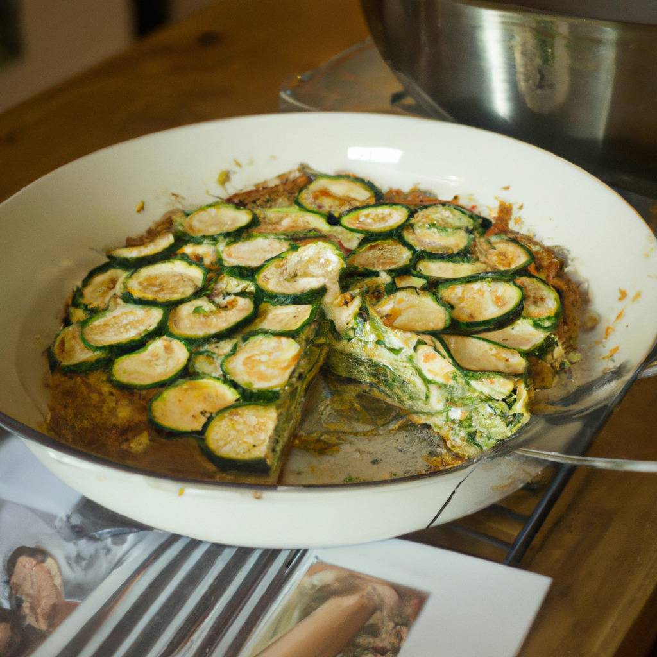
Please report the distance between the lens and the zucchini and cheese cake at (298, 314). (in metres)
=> 0.475 metres
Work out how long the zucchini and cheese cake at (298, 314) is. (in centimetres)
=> 22.5 centimetres
